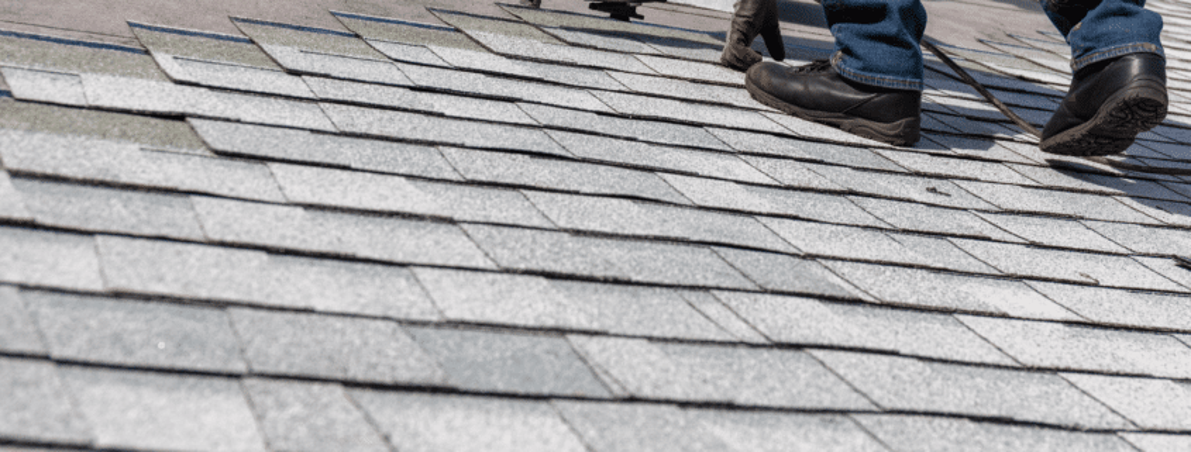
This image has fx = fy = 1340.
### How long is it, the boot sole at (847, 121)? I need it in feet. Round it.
1 foot.

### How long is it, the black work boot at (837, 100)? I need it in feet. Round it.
1 foot.

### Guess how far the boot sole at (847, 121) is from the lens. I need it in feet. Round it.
7 feet.

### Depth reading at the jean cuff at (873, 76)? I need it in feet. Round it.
7 feet.

